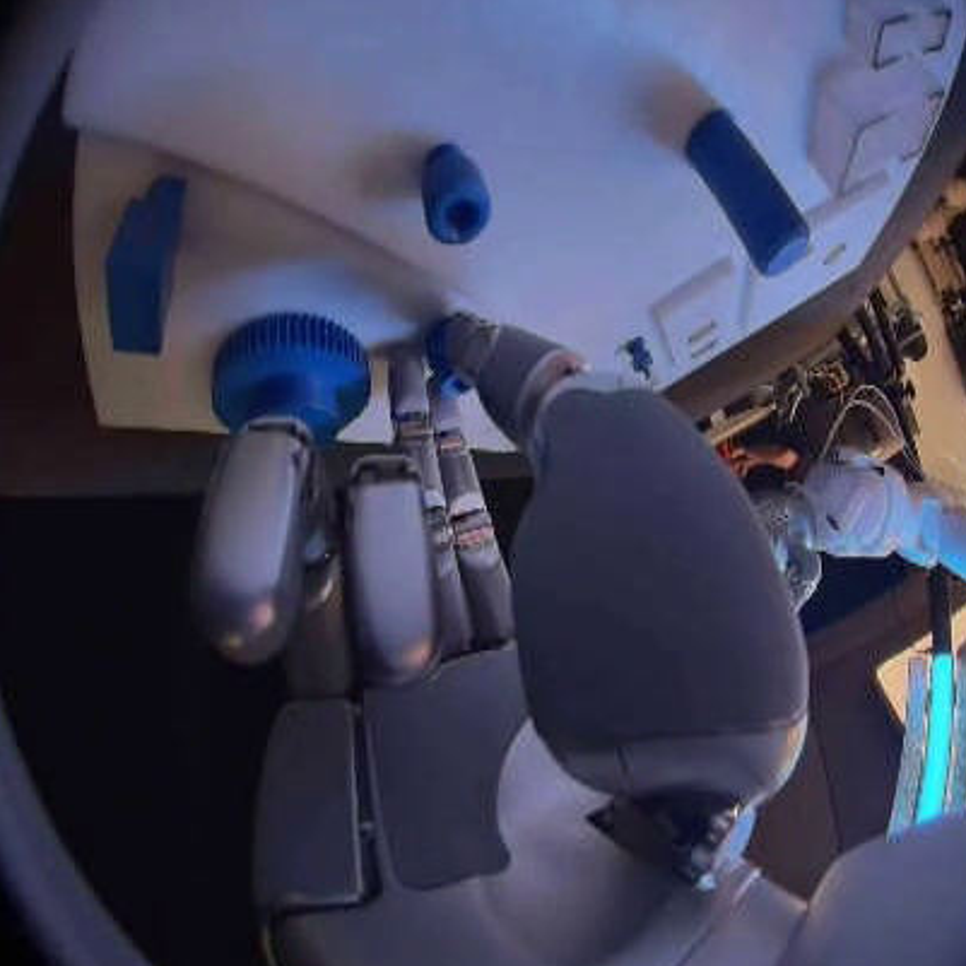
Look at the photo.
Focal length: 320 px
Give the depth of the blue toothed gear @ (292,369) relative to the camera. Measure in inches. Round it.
About 3in.
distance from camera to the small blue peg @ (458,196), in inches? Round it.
2in or so.
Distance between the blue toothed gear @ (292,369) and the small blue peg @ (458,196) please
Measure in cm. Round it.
Around 7cm.
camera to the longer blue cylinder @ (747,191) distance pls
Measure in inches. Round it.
That's 2in.
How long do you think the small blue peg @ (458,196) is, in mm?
18mm end to end.
